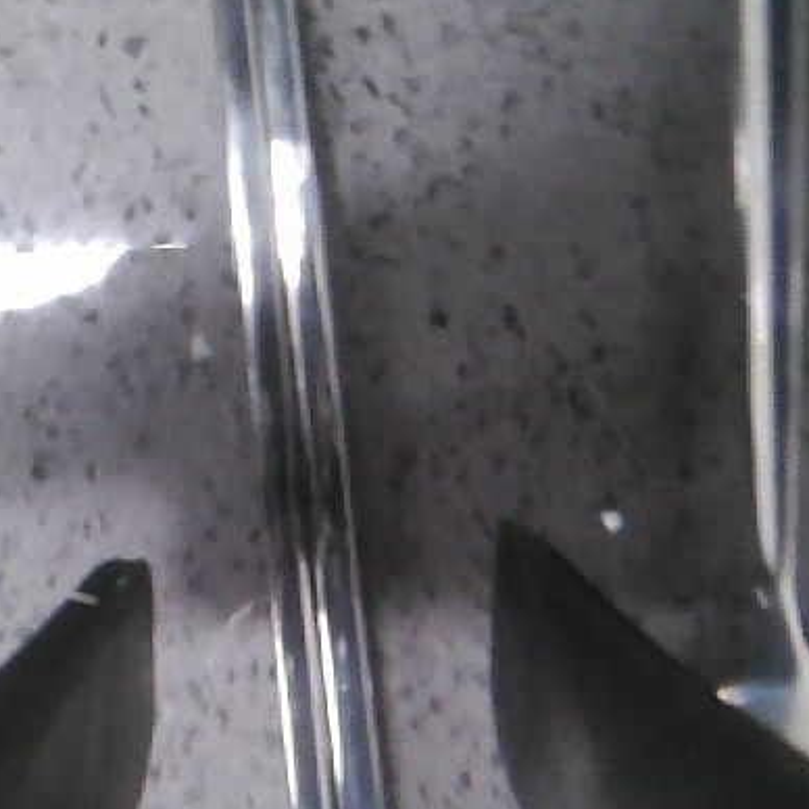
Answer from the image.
[INFO] forward gripper travel left to the spoon @ (805, 699) (m): 0.020
[INFO] the spoon @ (805, 699) left-right relation to gripper: right
